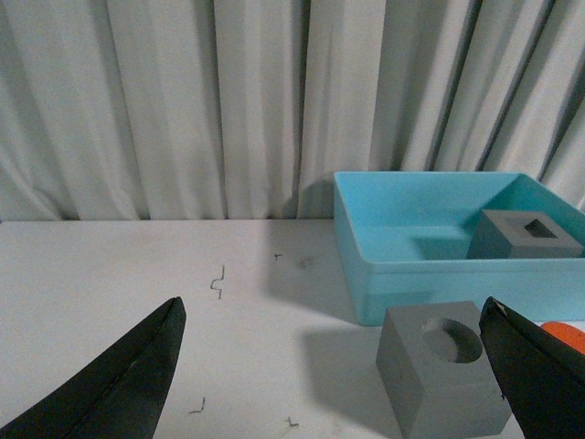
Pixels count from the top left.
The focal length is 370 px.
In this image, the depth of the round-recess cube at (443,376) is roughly 28.1 centimeters.
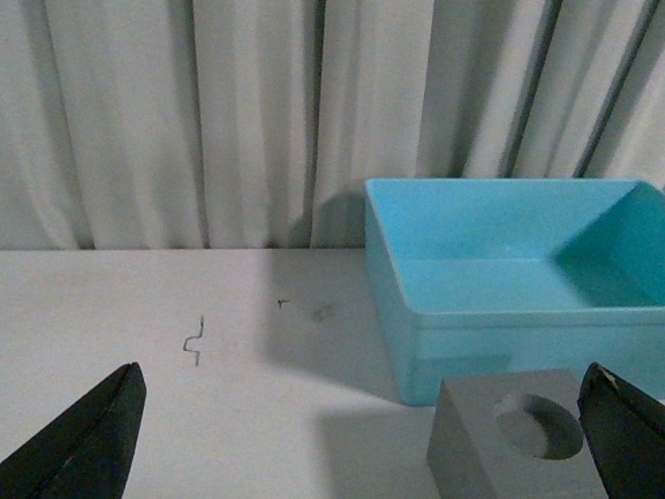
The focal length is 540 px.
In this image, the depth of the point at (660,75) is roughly 56.2 centimeters.
